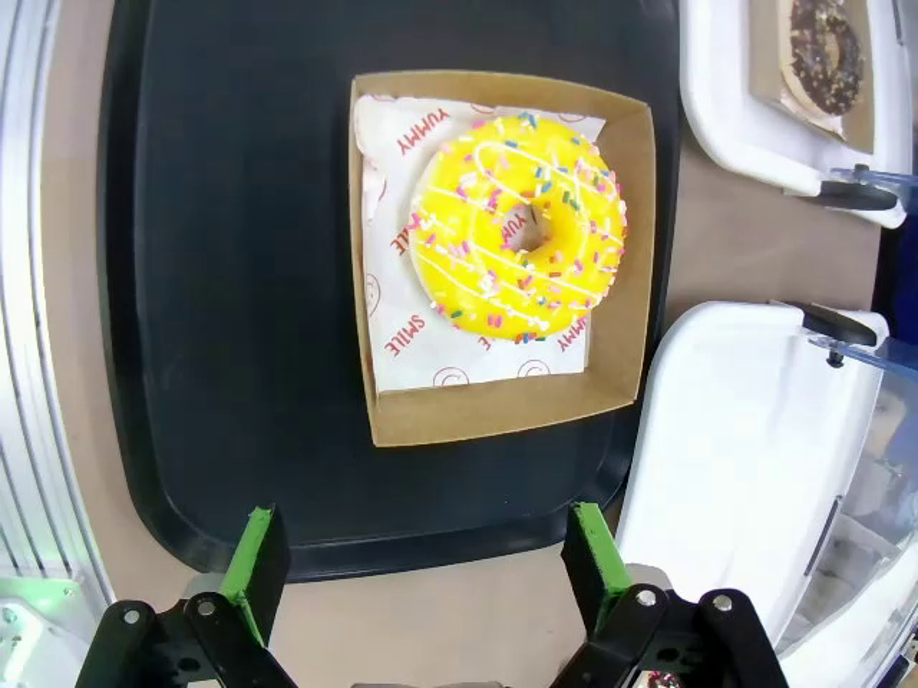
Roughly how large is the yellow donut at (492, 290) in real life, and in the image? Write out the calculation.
Physical size ≈ 9.1 cm
Edges: (482, 333), (552, 121)
Size in the image = √((552 − 482)² + (333 − 121)²) = 223 px
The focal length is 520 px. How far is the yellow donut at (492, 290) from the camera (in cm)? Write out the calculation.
Depth = focal length × physical size / size in the image = 520 × 9.1 / 223 = 21.2 cm
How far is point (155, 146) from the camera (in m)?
0.176
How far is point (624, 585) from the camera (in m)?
0.098
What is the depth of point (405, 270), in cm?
22.3
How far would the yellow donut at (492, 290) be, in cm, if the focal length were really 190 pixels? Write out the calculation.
Depth = focal length × physical size / size in the image = 190 × 9.1 / 223 = 7.8 cm
